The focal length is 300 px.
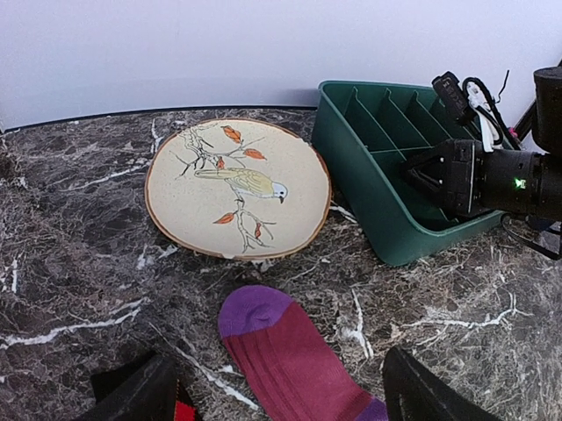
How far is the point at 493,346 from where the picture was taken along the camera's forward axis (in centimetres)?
26.1

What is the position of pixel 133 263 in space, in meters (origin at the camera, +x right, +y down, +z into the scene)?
(-0.135, 0.050, 0.265)

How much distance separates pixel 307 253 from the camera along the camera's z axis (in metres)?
0.303

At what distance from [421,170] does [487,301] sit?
0.189 metres

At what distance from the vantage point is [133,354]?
0.216 meters

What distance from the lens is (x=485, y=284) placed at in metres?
0.310

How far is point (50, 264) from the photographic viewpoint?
24.6 cm

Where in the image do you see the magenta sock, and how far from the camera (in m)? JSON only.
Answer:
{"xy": [290, 364], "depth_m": 0.227}

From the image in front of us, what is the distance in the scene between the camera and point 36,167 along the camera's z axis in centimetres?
31.1

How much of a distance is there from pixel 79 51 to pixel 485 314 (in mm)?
619

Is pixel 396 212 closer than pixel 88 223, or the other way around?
pixel 396 212

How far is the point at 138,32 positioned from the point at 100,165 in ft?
0.593

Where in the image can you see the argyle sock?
[182, 410]

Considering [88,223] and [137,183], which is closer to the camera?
[88,223]

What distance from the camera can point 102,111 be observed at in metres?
0.399

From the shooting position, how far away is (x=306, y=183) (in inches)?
13.17

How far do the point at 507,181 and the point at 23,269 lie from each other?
0.464 m

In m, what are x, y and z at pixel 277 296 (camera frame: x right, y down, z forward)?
(0.004, 0.075, 0.257)

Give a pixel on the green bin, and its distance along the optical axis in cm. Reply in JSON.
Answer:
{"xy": [386, 224], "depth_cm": 28.0}

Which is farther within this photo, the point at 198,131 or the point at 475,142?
the point at 198,131
